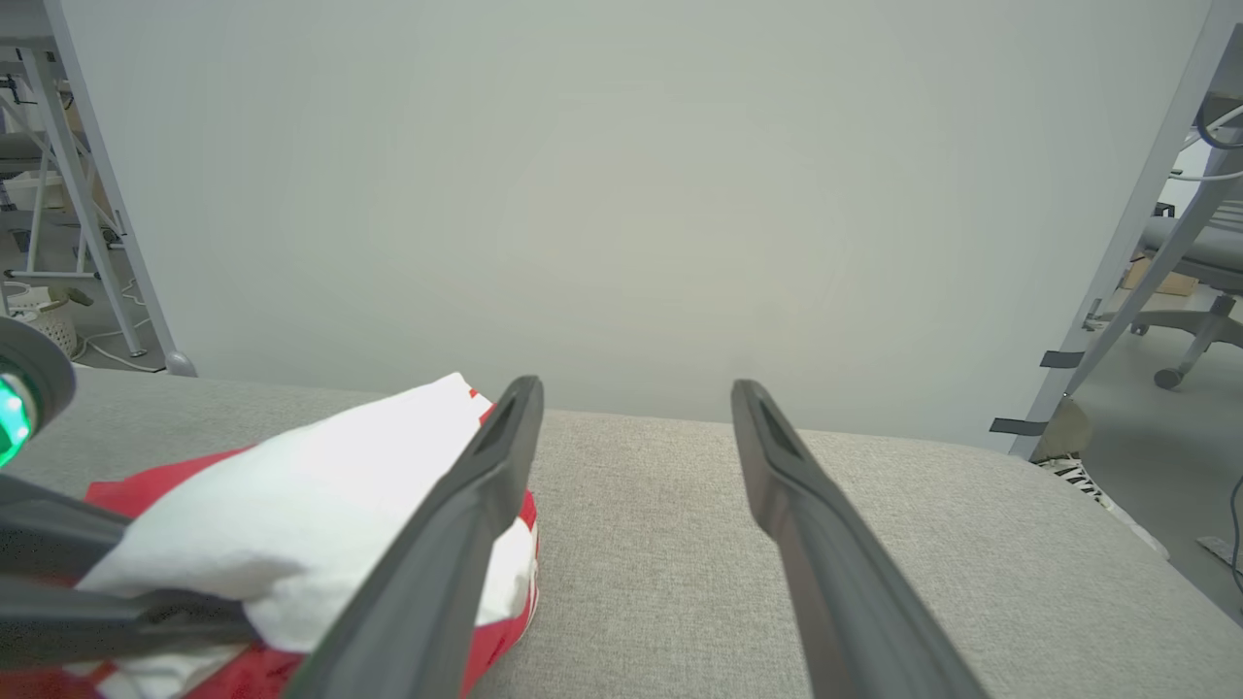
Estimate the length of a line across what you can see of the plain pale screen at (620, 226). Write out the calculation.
Real size ≈ 117.1 cm
Endpoints: (135, 226), (1115, 226)
Apparent size = 1115 − 135 = 980 px
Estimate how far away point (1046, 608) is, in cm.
24.7
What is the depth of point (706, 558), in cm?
26.2
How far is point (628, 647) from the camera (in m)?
0.212
